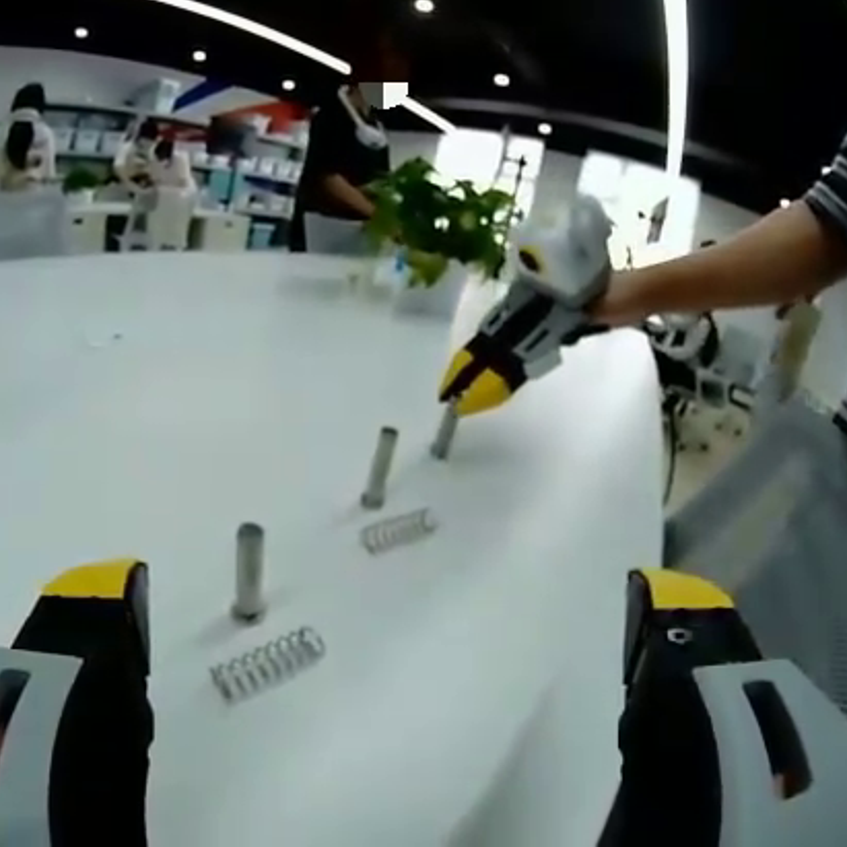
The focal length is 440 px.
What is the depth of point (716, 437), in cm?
296.9
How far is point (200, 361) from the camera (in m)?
0.451
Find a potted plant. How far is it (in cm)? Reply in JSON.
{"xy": [448, 227], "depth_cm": 84.6}
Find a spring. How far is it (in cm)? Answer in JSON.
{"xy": [277, 660], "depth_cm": 16.1}
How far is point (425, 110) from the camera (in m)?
4.506
